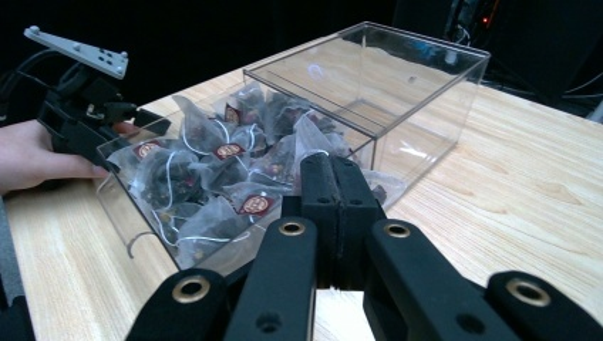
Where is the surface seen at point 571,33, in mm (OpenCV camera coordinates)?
(1121, -569, 1277)

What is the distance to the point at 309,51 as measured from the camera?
339mm

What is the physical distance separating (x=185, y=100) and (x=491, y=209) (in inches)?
11.60

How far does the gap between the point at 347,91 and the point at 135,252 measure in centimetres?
32.0

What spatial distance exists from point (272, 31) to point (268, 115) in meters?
1.222

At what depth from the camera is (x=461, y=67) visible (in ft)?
1.063

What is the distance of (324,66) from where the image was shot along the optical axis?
14.55 inches

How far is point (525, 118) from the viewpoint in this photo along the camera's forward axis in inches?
16.19

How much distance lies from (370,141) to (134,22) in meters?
1.047

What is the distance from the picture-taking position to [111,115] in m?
0.346

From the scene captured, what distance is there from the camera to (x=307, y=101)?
24.7cm

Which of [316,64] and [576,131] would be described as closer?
[316,64]

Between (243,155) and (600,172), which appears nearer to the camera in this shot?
(243,155)

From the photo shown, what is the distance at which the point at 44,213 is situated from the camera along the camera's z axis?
314mm

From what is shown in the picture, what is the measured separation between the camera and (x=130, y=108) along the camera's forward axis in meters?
0.370

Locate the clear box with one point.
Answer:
(370, 91)

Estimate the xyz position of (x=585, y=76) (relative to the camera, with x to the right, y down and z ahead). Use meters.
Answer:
(1.404, -0.466, 1.518)

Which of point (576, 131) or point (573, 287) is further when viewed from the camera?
point (576, 131)
